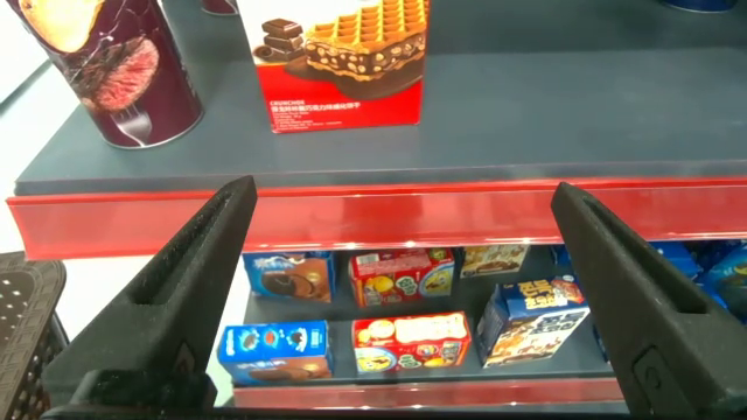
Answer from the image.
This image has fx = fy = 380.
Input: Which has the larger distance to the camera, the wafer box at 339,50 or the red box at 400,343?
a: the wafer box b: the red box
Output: b
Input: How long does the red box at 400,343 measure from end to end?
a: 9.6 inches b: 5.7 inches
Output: b
